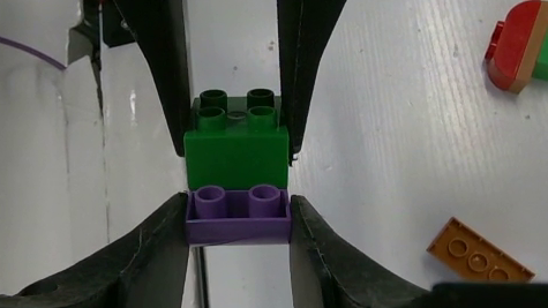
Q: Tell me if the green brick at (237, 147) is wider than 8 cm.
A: no
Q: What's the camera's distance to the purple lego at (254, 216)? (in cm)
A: 13.7 cm
